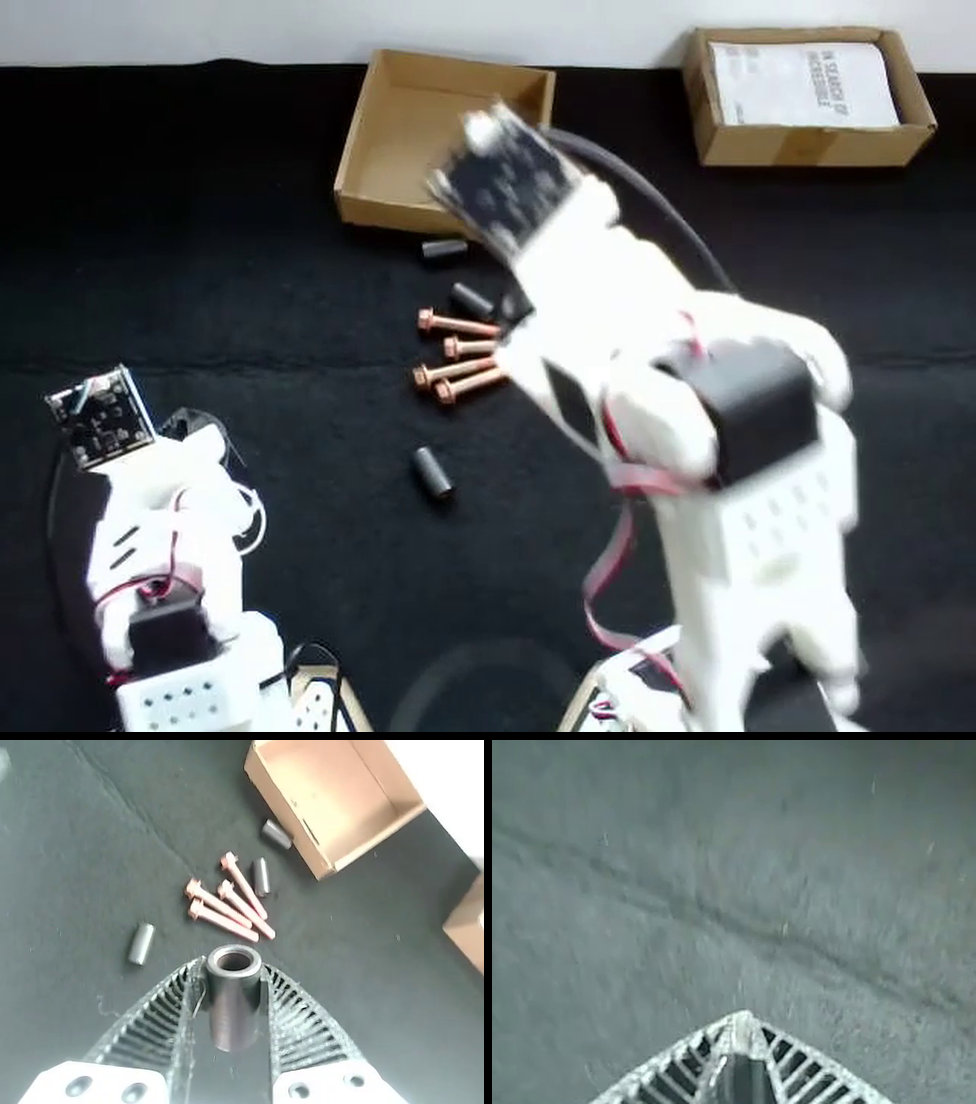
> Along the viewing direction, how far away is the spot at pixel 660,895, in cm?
23.9 centimetres
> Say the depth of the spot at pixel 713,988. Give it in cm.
22.3 centimetres
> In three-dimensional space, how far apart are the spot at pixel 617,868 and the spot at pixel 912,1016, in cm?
11.8 centimetres
